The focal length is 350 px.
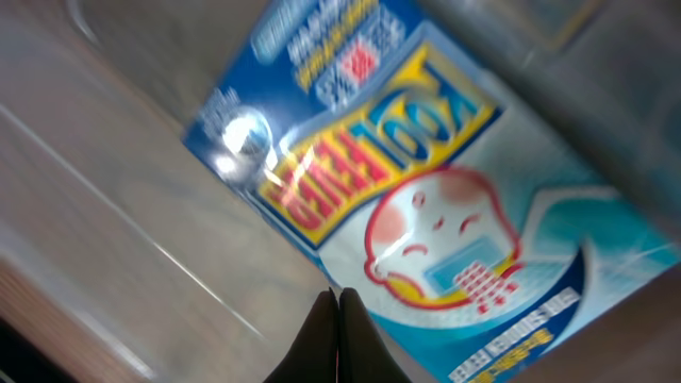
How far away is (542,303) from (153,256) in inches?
8.15

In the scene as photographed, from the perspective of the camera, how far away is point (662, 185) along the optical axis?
14.5cm

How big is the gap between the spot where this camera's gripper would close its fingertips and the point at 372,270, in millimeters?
57

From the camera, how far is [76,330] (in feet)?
0.786

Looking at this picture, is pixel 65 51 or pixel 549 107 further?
pixel 65 51

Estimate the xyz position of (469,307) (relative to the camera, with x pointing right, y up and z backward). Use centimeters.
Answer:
(5.5, -4.9, -14.3)

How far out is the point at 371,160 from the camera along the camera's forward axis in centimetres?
13.7

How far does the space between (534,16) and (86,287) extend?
0.296 m

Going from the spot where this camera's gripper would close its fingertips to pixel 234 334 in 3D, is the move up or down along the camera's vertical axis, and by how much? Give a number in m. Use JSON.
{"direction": "down", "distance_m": 0.054}

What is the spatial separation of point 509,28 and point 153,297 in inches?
9.58

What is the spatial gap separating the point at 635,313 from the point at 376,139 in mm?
148

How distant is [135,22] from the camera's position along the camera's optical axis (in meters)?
0.175

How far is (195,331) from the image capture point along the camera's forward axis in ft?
0.714

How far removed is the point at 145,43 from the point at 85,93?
0.049 m

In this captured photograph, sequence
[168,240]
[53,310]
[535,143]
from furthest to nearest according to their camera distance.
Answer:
[53,310] → [168,240] → [535,143]

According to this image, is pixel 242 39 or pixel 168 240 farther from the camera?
pixel 168 240

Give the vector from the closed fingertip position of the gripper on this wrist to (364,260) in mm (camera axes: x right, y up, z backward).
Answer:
(12, 4, -55)

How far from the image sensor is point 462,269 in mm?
140

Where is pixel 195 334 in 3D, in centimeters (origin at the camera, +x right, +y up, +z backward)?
(-9.0, -9.2, -21.8)

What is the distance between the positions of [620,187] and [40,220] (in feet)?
1.065

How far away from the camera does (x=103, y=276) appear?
0.222 m

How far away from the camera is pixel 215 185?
0.618 ft

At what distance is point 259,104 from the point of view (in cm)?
14.3

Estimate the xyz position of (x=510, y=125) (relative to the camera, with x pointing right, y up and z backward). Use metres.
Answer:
(0.062, 0.023, -0.124)

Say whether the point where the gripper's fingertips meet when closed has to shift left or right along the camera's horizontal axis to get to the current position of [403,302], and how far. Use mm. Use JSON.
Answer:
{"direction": "right", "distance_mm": 29}

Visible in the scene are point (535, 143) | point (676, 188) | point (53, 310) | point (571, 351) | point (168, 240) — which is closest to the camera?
point (535, 143)

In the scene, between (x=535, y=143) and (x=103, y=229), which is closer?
(x=535, y=143)
